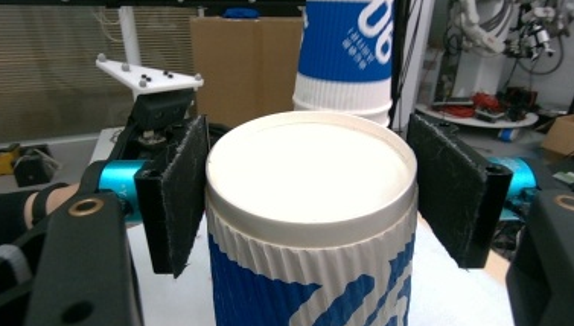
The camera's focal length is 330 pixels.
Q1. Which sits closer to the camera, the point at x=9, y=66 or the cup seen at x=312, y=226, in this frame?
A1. the cup seen at x=312, y=226

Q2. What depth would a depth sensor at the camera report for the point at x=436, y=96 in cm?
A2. 302 cm

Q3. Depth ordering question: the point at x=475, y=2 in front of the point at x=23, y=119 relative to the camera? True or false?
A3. false

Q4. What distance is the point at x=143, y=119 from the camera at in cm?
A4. 28 cm

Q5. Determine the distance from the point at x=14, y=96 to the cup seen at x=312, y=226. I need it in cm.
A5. 267 cm

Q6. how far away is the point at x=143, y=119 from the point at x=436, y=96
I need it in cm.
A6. 318 cm

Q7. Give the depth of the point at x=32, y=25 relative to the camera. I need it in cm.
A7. 193 cm

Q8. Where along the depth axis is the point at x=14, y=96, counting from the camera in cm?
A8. 205 cm

